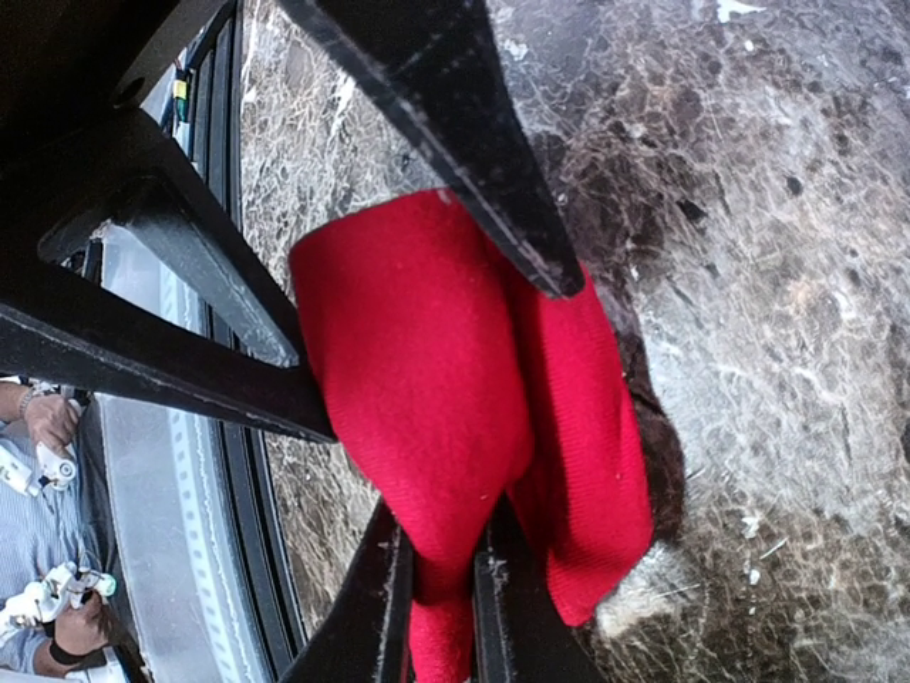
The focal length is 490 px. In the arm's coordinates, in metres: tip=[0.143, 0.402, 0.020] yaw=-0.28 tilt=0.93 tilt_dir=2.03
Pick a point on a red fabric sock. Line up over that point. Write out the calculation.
Red fabric sock: at (472, 387)
Spot straight below the gripper: (503, 495)
Error right in the picture: about 0.011 m (measured in the arm's xy plane; from this camera angle, the point appears left of the landing spot)
Error up in the picture: about 0.024 m
Picture right, in the arm's axes = (cos(yaw), sin(yaw)) = (cos(-0.28), sin(-0.28)) = (0.961, -0.276)
Picture up, in the arm's axes = (-sin(yaw), cos(yaw)) = (0.276, 0.961)
Move = error right * picture right + error up * picture up = 0.011 * (0.961, -0.276) + 0.024 * (0.276, 0.961) = (0.017, 0.020) m
New position = tip + move = (0.143, 0.402) + (0.017, 0.020) = (0.160, 0.422) m
Length of the move = sqrt(0.017^2 + 0.020^2) = 0.026 m
Lined up before moving (within 0.02 m)? 0.026 >= 0.02, so no
